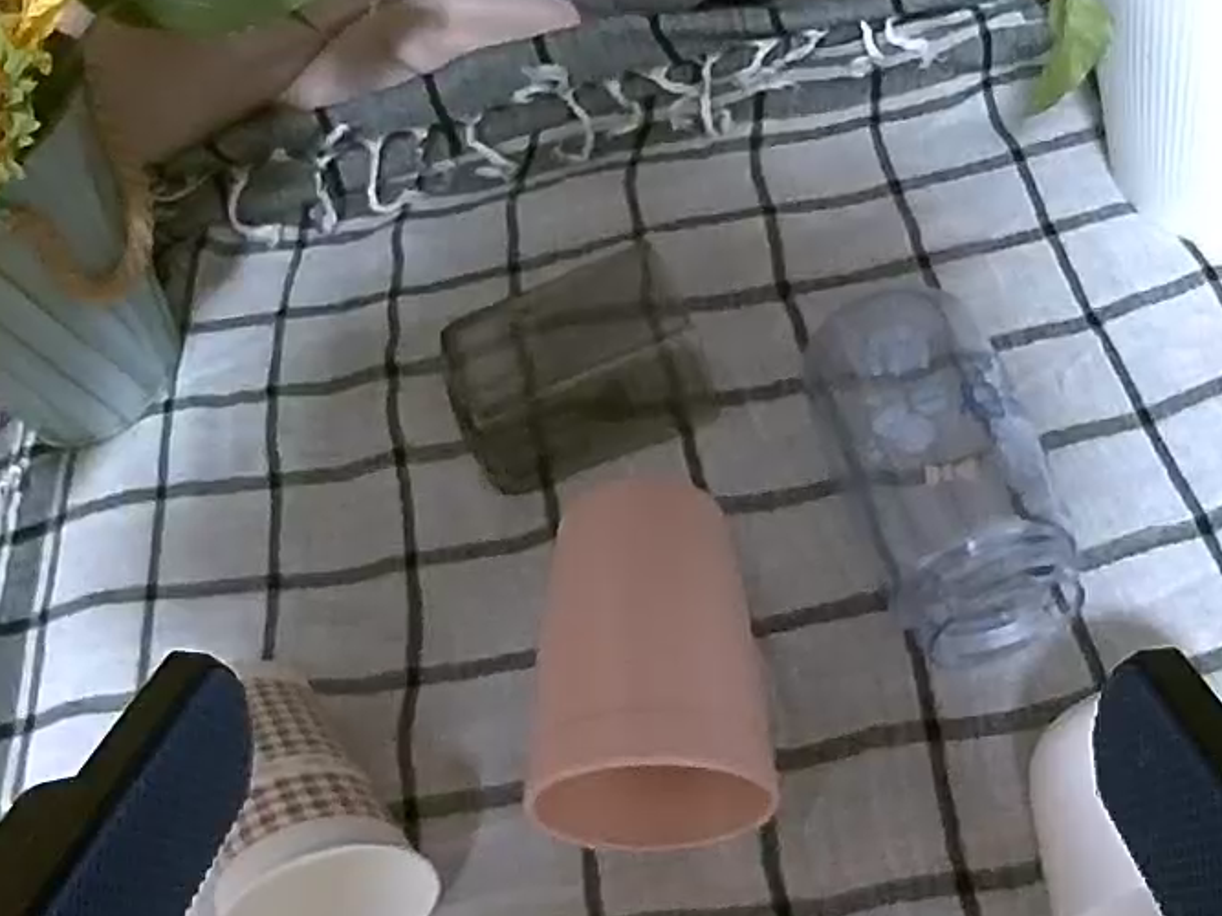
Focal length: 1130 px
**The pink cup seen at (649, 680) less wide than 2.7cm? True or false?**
False.

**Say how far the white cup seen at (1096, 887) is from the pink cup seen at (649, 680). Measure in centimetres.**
13.6

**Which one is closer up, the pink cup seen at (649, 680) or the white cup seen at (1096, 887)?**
white cup

